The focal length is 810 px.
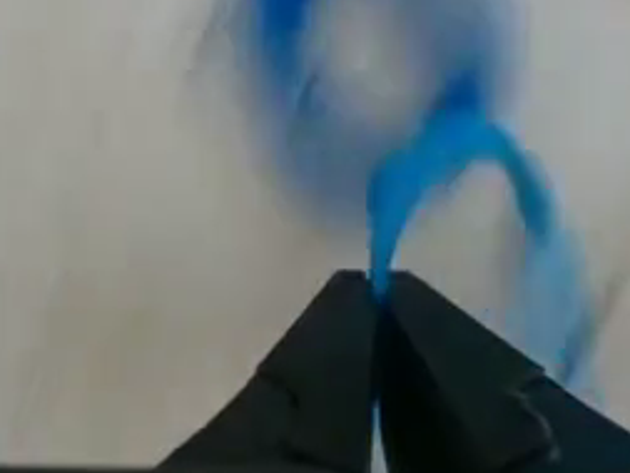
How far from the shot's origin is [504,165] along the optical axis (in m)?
0.156

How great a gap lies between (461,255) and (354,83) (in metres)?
0.039

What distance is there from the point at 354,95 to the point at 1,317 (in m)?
0.081

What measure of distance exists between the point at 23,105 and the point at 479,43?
0.090m

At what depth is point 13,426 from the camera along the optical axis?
0.156 metres

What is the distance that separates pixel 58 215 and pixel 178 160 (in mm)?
26

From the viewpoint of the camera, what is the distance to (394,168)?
0.156 m

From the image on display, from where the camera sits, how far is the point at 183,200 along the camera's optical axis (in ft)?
0.511

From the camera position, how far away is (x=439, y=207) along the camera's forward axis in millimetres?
156

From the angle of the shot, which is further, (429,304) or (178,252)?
(178,252)

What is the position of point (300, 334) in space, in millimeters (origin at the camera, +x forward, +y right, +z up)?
(85, -2, -10)

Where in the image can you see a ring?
(359, 36)

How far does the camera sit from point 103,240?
0.156 meters

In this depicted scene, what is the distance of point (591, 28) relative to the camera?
155 mm

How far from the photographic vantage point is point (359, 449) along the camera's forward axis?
6.4 centimetres

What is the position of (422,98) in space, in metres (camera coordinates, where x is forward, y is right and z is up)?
(0.155, 0.021, 0.027)

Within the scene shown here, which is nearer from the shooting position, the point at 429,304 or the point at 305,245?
the point at 429,304
